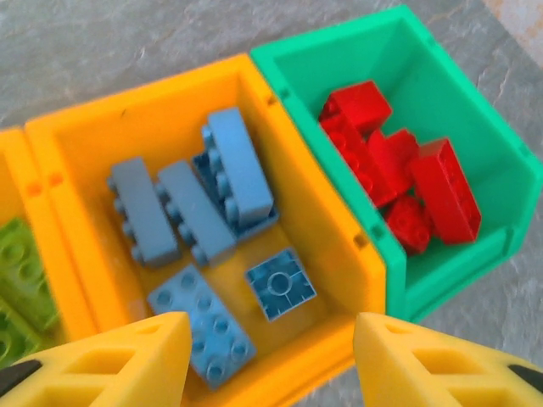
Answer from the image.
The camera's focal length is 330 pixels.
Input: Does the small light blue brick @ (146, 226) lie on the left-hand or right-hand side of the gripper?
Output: left
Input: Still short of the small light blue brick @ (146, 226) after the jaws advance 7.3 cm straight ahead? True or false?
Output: true
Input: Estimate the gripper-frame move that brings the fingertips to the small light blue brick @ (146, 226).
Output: left: 7.2 cm; down: 2.2 cm; forward: 9.5 cm
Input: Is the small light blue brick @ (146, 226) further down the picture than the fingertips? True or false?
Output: false
